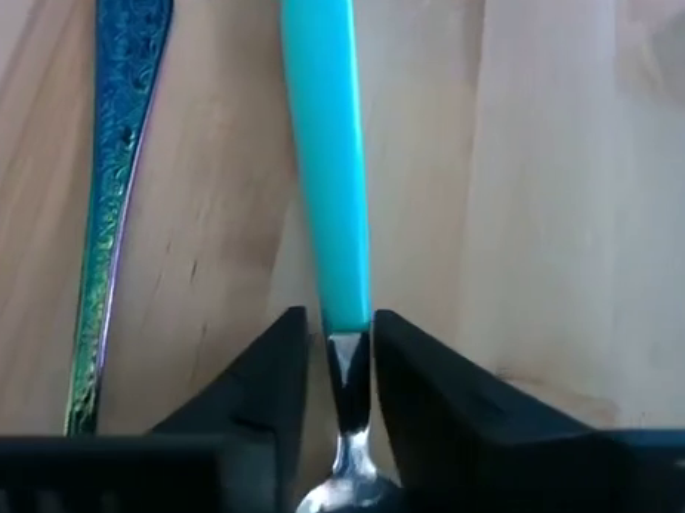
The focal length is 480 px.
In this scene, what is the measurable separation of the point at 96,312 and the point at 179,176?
0.103 ft

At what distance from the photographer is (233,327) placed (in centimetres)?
9.1

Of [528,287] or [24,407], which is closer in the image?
[24,407]

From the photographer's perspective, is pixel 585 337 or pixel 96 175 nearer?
pixel 96 175

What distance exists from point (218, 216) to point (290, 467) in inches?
1.95

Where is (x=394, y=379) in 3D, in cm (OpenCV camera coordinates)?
(0.9, 2.2, 8.8)

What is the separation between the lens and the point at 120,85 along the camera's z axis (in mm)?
96

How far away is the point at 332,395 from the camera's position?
94 mm

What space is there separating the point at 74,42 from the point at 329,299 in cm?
7.6

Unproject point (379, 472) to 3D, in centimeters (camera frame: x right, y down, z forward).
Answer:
(0.7, 3.9, 8.8)

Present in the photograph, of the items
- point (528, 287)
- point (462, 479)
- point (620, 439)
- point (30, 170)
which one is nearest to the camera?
point (620, 439)

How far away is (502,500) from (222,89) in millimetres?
91

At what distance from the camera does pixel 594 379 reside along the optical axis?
0.359 ft

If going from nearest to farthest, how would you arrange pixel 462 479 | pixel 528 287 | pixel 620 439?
pixel 620 439 → pixel 462 479 → pixel 528 287

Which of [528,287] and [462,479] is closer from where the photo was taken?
[462,479]

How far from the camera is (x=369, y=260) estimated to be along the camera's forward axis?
0.097 meters

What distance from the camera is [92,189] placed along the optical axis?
0.293 ft

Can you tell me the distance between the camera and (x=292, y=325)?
0.307 ft

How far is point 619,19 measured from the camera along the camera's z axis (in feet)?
0.459

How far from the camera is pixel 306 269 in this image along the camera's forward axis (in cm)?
9.9

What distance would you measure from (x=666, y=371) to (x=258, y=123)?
0.353 feet

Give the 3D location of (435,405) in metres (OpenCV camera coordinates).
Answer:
(0.013, 0.021, 0.070)

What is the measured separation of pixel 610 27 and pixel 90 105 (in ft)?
0.449
